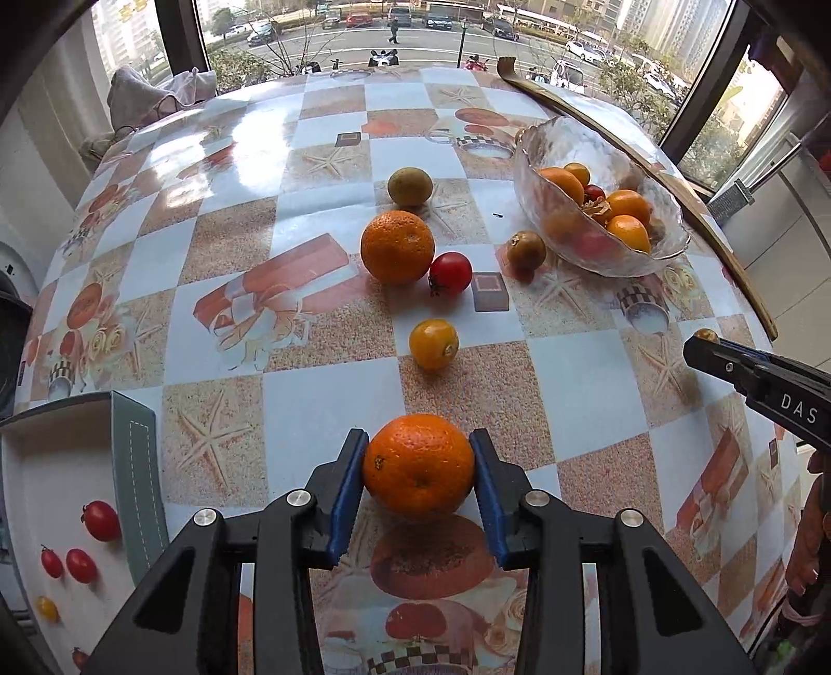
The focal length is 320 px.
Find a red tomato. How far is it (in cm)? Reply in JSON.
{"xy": [451, 272], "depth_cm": 14.8}
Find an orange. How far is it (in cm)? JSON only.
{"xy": [419, 460], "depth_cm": 9.4}
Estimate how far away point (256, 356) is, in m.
0.143
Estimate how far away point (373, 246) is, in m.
0.139
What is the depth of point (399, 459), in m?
0.094
